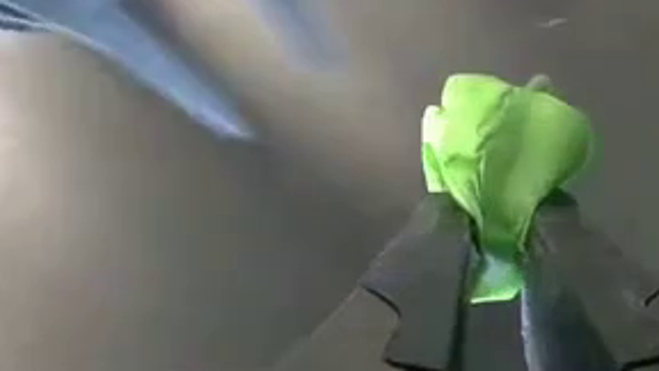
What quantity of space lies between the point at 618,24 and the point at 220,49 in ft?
0.681

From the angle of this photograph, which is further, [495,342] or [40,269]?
[40,269]

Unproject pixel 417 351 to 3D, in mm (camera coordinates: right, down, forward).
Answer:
(8, 14, 63)

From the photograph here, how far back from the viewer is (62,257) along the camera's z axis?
14.51 inches

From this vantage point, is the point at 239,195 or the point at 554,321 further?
the point at 239,195

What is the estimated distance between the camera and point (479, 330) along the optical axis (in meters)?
0.238

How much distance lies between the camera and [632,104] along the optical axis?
9.76 inches

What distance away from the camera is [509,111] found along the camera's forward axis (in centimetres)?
10.3

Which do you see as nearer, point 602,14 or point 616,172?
point 616,172

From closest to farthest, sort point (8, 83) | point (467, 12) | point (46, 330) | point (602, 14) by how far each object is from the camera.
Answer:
point (602, 14), point (467, 12), point (46, 330), point (8, 83)

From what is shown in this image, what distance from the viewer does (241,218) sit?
12.60 inches

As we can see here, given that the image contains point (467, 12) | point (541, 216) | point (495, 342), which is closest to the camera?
point (541, 216)

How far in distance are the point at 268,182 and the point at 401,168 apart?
0.064m

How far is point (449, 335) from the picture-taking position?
6.6 centimetres

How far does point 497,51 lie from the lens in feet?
0.960

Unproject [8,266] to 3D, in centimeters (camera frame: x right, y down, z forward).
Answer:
(-15.4, 3.8, 38.8)

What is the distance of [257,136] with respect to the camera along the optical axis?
34.2 centimetres

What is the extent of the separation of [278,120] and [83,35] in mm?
150

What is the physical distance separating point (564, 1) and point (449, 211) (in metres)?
0.222

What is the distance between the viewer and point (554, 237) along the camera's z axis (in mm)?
85

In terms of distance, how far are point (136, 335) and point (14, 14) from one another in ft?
0.519

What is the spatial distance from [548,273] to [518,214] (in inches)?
0.79

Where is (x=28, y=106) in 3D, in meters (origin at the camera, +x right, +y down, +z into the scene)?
(-0.175, -0.048, 0.459)
